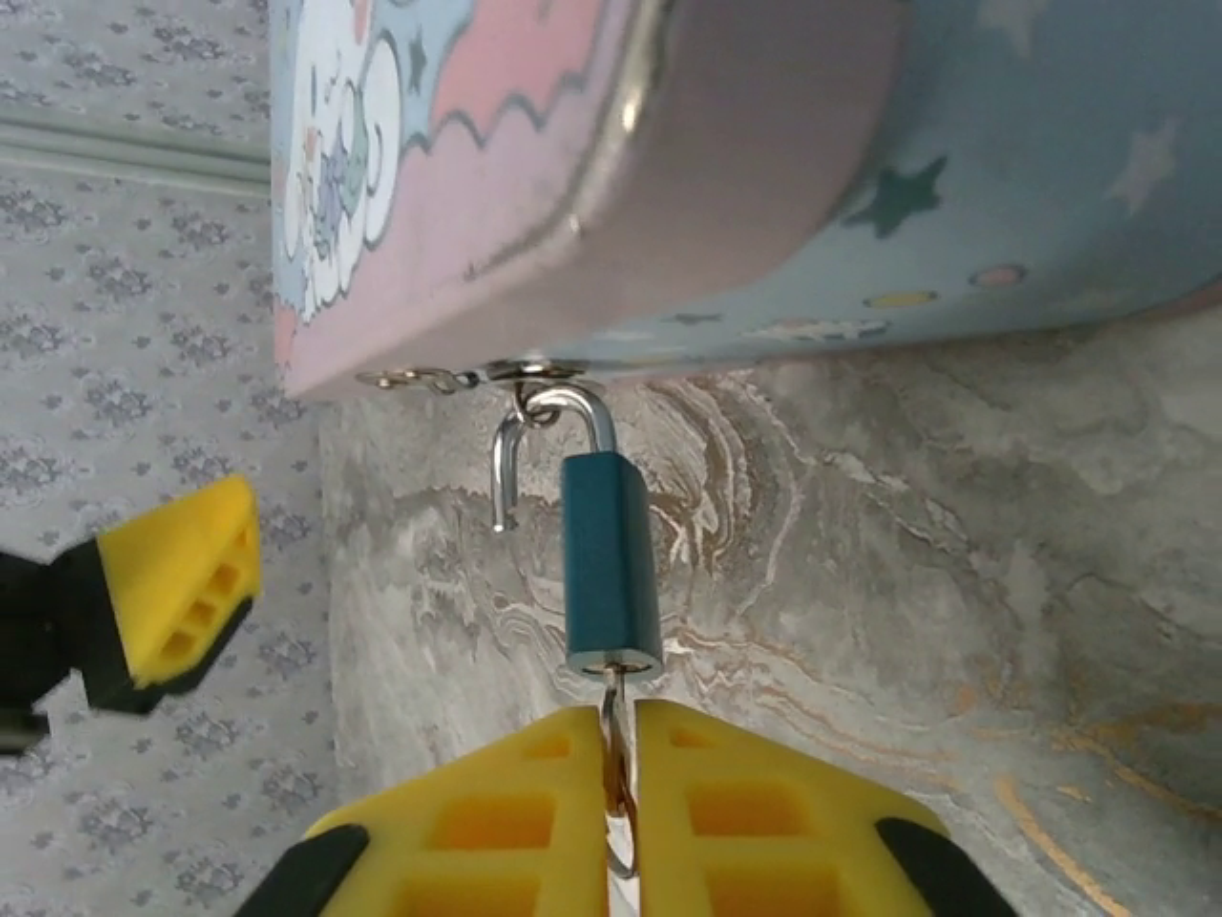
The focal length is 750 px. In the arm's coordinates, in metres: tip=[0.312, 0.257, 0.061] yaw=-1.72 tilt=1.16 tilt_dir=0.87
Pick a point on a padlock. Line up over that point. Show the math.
Padlock: at (611, 564)
Spot straight below the gripper: (887, 693)
Error right in the image: about 0.006 m (measured parallel to the ground, though from here the point appears left of the landing spot)
Error up in the image: about 0.022 m
Image right, in the arm's axes = (cos(yaw), sin(yaw)) = (cos(-1.72), sin(-1.72)) = (-0.149, -0.989)
Image up, in the arm's axes = (-sin(yaw), cos(yaw)) = (0.989, -0.149)
Move = error right * image right + error up * image up = 0.006 * (-0.149, -0.989) + 0.022 * (0.989, -0.149) = (0.021, -0.009) m
New position = tip + move = (0.312, 0.257) + (0.021, -0.009) = (0.333, 0.248) m
Length of the move = sqrt(0.021^2 + (-0.009)^2) = 0.023 m
Lined up already (within 0.02 m)? 0.023 >= 0.02, so no
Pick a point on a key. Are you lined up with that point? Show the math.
Key: at (613, 736)
Spot straight below the gripper: (887, 693)
Error right in the image: about 0.009 m (measured parallel to the ground, though from here the point appears left of the landing spot)
Error up in the image: about 0.003 m
Image right, in the arm's axes = (cos(yaw), sin(yaw)) = (cos(-1.72), sin(-1.72)) = (-0.149, -0.989)
Image up, in the arm's axes = (-sin(yaw), cos(yaw)) = (0.989, -0.149)
Move = error right * image right + error up * image up = 0.009 * (-0.149, -0.989) + 0.003 * (0.989, -0.149) = (0.002, -0.009) m
New position = tip + move = (0.312, 0.257) + (0.002, -0.009) = (0.314, 0.248) m
Length of the move = sqrt(0.002^2 + (-0.009)^2) = 0.009 m
Lined up (within 0.02 m)? 0.009 < 0.02, so yes
